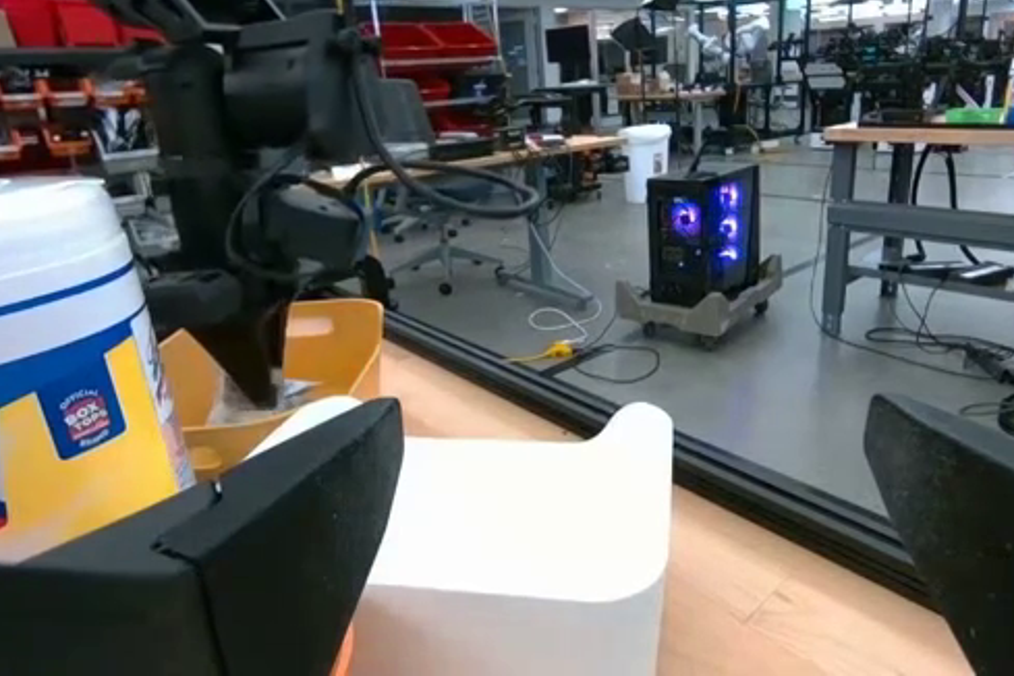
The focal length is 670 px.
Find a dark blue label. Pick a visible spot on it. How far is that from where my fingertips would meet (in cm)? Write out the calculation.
Where the fingertips would meet: pixel (631, 420), depth ≈ 10.9 cm
Dark blue label: pixel (77, 399), depth ≈ 16.6 cm
Ahead = object depth - fingertip depth = 16.6 - 10.9 = 5.7 cm
Right of the fingertips ≈ -13.2 cm
Down from the fingertips ≈ 0.5 cm
Straight-line distance = √(ahead² + right² + down²) = √(5.7² + (-13.2)² + 0.5²) = 14.4 cm
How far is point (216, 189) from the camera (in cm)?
35.0
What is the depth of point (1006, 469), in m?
0.077
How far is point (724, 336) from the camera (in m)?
2.785
